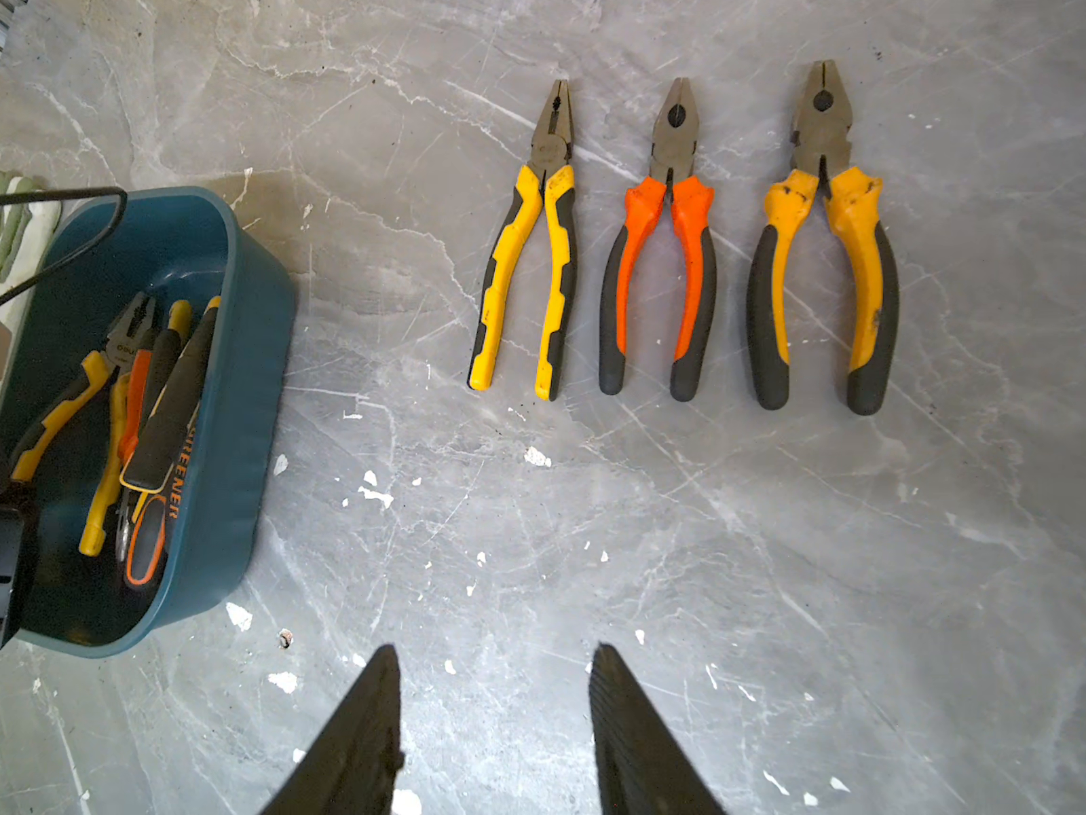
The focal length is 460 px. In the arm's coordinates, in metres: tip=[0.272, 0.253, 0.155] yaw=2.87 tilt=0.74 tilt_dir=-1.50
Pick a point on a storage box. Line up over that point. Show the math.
Storage box: at (243, 394)
Spot straight below the gripper: (574, 584)
Gap right in the picture ≈ -0.179 m
Gap up in the picture ≈ 0.094 m
Picture right, in the arm's axes = (cos(yaw), sin(yaw)) = (cos(2.87), sin(2.87)) = (-0.963, 0.268)
Picture up, in the arm's axes = (-sin(yaw), cos(yaw)) = (-0.268, -0.963)
Move = gap right × picture right + gap up × picture up = -0.179 × (-0.963, 0.268) + 0.094 × (-0.268, -0.963) = (0.147, -0.138) m
Goal = tip + move = (0.272, 0.253) + (0.147, -0.138) = (0.419, 0.115) m
Length of the move = √(0.147² + (-0.138)²) = 0.202 m
Already lined up (within 0.02 m)? 0.202 ≥ 0.02, so no
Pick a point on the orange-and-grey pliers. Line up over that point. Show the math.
Orange-and-grey pliers: at (674, 148)
Spot straight below the gripper: (574, 584)
Gap right in the picture ≈ 0.063 m
Gap up in the picture ≈ 0.211 m
Picture right, in the arm's axes = (cos(yaw), sin(yaw)) = (cos(2.87), sin(2.87)) = (-0.963, 0.268)
Picture up, in the arm's axes = (-sin(yaw), cos(yaw)) = (-0.268, -0.963)
Move = gap right × picture right + gap up × picture up = 0.063 × (-0.963, 0.268) + 0.211 × (-0.268, -0.963) = (-0.117, -0.186) m
Goal = tip + move = (0.272, 0.253) + (-0.117, -0.186) = (0.155, 0.067) m
Length of the move = √((-0.117)² + (-0.186)²) = 0.220 m
Already lined up (within 0.02 m)? 0.220 ≥ 0.02, so no
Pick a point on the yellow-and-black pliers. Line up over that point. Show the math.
Yellow-and-black pliers: at (552, 148)
Spot straight below the gripper: (574, 584)
Gap right in the picture ≈ -0.002 m
Gap up in the picture ≈ 0.227 m
Picture right, in the arm's axes = (cos(yaw), sin(yaw)) = (cos(2.87), sin(2.87)) = (-0.963, 0.268)
Picture up, in the arm's axes = (-sin(yaw), cos(yaw)) = (-0.268, -0.963)
Move = gap right × picture right + gap up × picture up = -0.002 × (-0.963, 0.268) + 0.227 × (-0.268, -0.963) = (-0.059, -0.219) m
Goal = tip + move = (0.272, 0.253) + (-0.059, -0.219) = (0.213, 0.034) m
Length of the move = √((-0.059)² + (-0.219)²) = 0.227 m
Already lined up (within 0.02 m)? 0.227 ≥ 0.02, so no
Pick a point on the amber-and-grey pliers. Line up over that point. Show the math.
Amber-and-grey pliers: at (822, 141)
Spot straight below the gripper: (574, 584)
Gap right in the picture ≈ 0.129 m
Gap up in the picture ≈ 0.199 m
Picture right, in the arm's axes = (cos(yaw), sin(yaw)) = (cos(2.87), sin(2.87)) = (-0.963, 0.268)
Picture up, in the arm's axes = (-sin(yaw), cos(yaw)) = (-0.268, -0.963)
Move = gap right × picture right + gap up × picture up = 0.129 × (-0.963, 0.268) + 0.199 × (-0.268, -0.963) = (-0.178, -0.157) m
Goal = tip + move = (0.272, 0.253) + (-0.178, -0.157) = (0.094, 0.096) m
Length of the move = √((-0.178)² + (-0.157)²) = 0.237 m
Already lined up (within 0.02 m)? 0.237 ≥ 0.02, so no
